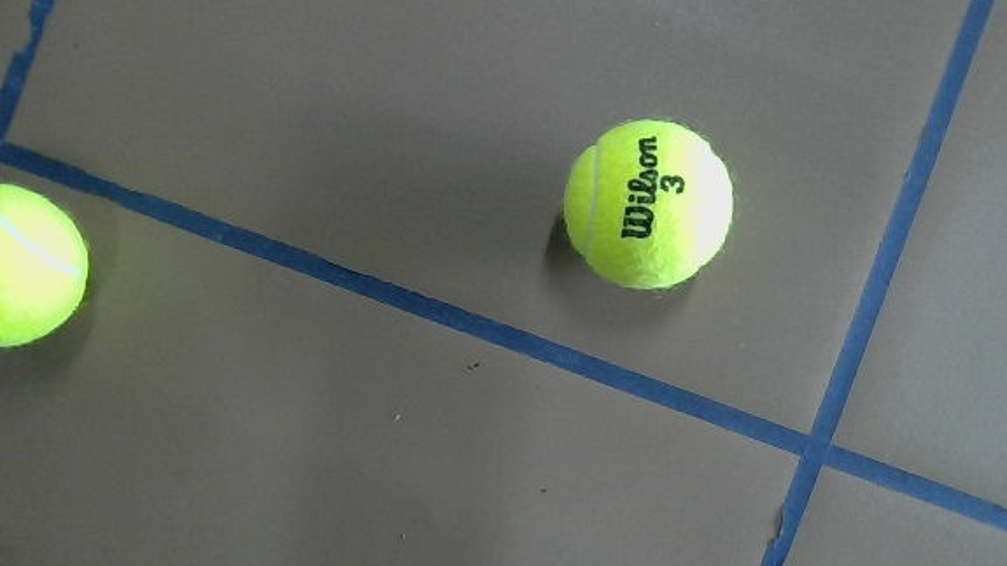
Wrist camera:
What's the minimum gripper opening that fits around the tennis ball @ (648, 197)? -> around 0.065 m
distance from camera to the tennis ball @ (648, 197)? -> around 0.304 m
